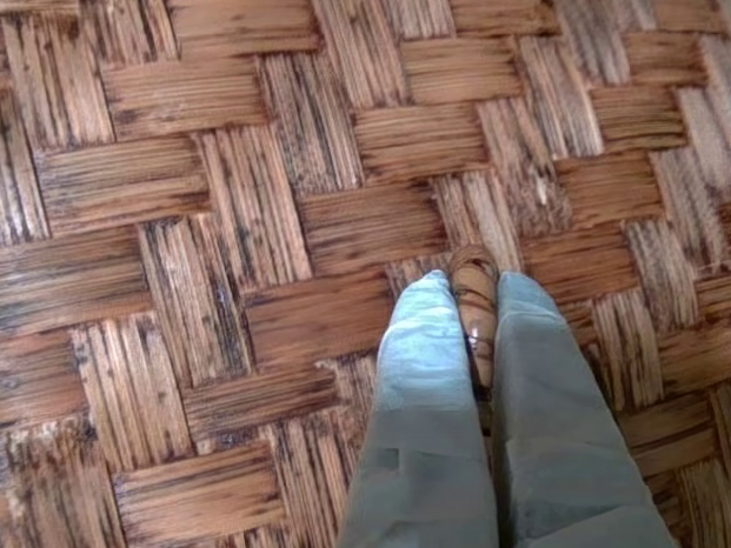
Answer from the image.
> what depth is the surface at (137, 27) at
16.2 cm or so.
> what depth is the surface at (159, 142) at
15.8 cm or so.
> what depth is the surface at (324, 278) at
16.0 cm or so.
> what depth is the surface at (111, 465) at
14.7 cm or so.
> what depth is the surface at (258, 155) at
16.3 cm or so.
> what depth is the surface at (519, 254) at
16.6 cm or so.
